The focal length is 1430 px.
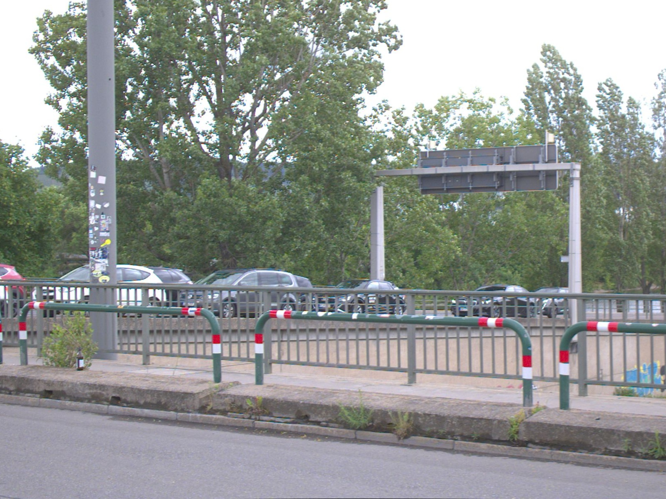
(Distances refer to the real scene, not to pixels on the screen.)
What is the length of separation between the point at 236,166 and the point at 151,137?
5676 millimetres

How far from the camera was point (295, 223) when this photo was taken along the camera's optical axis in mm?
63033

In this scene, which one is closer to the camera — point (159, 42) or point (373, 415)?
point (373, 415)

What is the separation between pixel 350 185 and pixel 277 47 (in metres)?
7.11

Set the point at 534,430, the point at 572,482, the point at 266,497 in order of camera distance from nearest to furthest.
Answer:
the point at 266,497
the point at 572,482
the point at 534,430

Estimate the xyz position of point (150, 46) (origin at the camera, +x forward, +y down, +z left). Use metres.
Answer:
(60.46, -8.54, 7.71)

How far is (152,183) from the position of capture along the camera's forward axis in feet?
210

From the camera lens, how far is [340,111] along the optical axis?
6494cm

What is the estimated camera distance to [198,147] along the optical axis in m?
61.7

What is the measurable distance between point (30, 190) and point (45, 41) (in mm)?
12191

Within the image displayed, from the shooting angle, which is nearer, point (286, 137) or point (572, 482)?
point (572, 482)

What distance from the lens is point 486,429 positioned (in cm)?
1115

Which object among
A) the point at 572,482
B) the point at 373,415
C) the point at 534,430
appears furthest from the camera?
the point at 373,415

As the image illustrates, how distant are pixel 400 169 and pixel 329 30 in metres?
13.6

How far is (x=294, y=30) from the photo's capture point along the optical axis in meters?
60.7

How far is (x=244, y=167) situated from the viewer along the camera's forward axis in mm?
69767

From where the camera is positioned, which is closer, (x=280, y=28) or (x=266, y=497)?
(x=266, y=497)

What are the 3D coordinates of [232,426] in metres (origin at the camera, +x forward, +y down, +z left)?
(12.87, 1.59, 0.90)

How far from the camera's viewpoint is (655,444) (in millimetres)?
10218

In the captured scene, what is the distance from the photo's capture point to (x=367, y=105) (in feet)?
215

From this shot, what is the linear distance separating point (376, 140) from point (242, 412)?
5206cm

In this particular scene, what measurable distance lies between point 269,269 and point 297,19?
11.3 metres

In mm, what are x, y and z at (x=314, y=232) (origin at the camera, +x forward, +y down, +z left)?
(63138, -756, 833)
